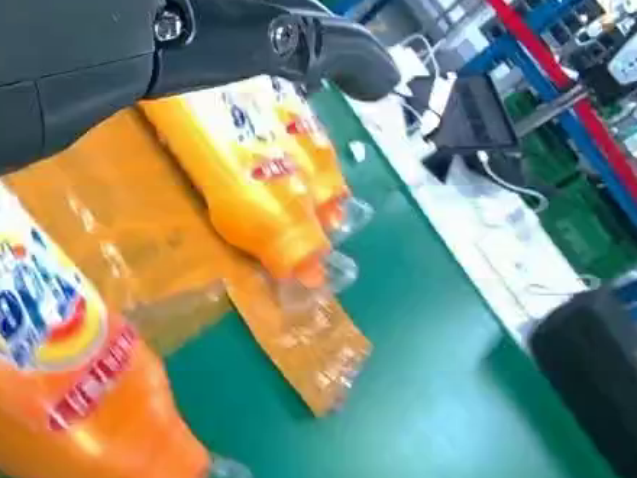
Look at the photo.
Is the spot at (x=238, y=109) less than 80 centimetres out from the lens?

yes

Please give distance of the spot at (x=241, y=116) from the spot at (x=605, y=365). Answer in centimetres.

About 56.8 centimetres.

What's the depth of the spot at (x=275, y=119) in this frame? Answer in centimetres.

Approximately 54.3 centimetres.

